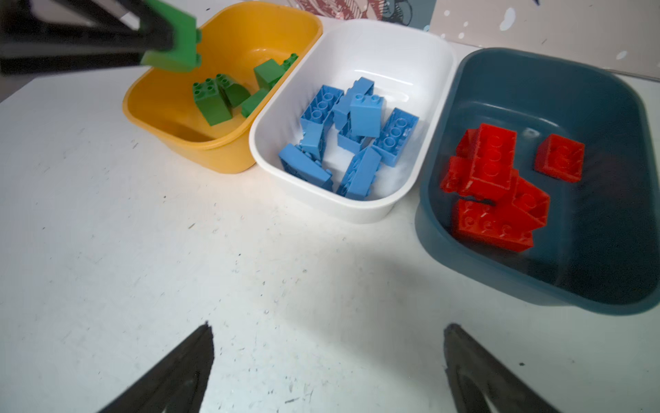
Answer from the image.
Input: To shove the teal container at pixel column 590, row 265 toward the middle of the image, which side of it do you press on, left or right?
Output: right
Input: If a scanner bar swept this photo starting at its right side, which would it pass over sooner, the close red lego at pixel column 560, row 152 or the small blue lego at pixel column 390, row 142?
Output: the close red lego
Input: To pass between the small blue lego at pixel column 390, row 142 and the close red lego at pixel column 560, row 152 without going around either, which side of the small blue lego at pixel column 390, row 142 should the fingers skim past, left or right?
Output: right
